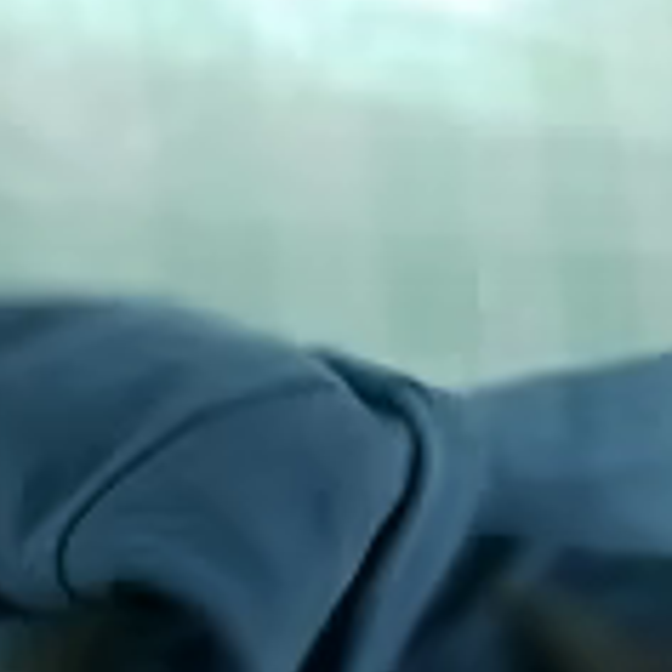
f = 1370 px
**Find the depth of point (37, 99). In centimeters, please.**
35 cm

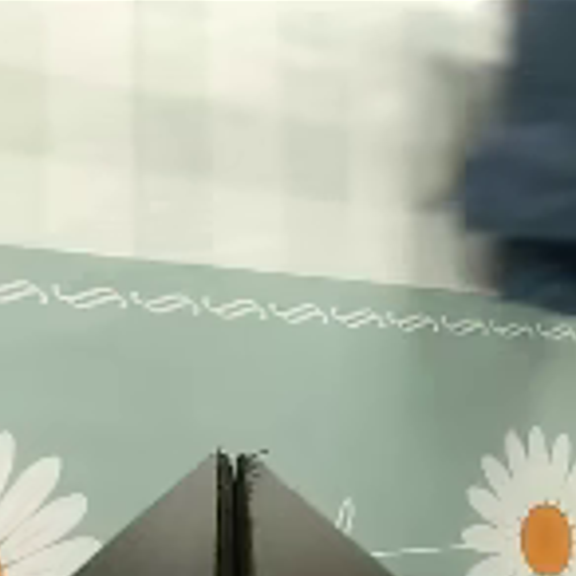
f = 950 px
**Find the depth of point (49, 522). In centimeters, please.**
36 cm

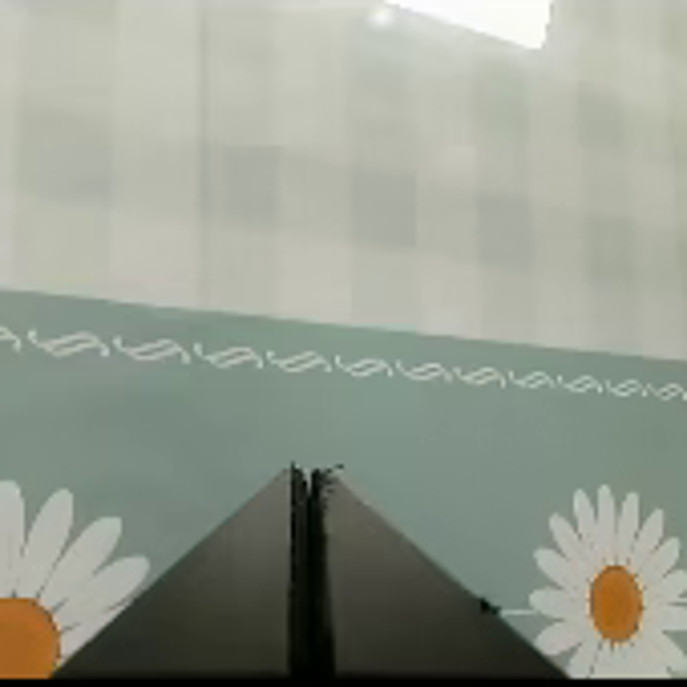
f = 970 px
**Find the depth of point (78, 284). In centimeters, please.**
38 cm

